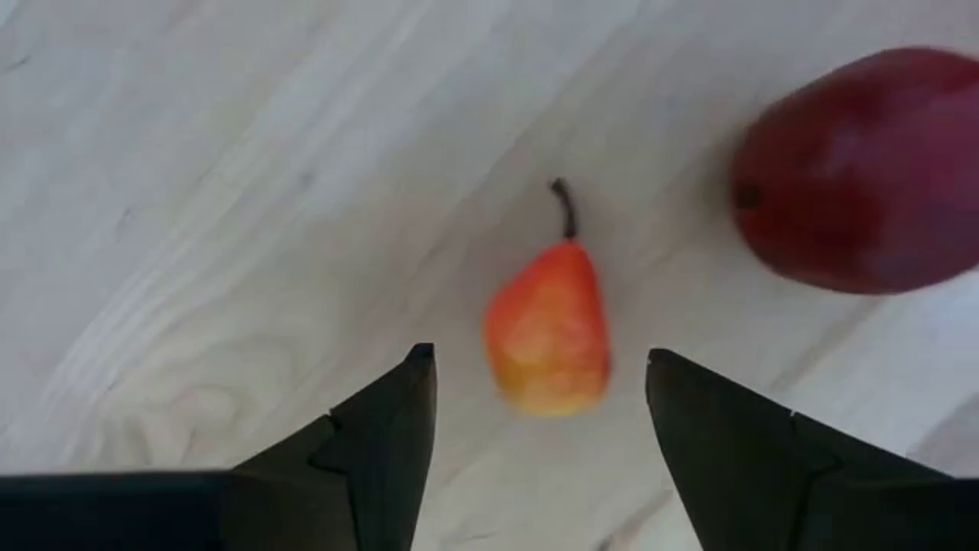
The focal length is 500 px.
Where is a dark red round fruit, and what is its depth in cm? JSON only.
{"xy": [854, 170], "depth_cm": 8.3}
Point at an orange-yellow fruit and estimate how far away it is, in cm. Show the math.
Pixel: (545, 331)
Opposite edges: (488, 313), (598, 291)
Size in the image = √((598 − 488)² + (313 − 291)²) = 112 px
Physical size ≈ 2.5 cm
Depth = focal length × physical size ÷ size in the image = 500 × 2.5 ÷ 112 = 11.2 cm
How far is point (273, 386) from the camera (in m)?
0.124
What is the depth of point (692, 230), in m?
0.120
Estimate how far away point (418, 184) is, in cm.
11.4
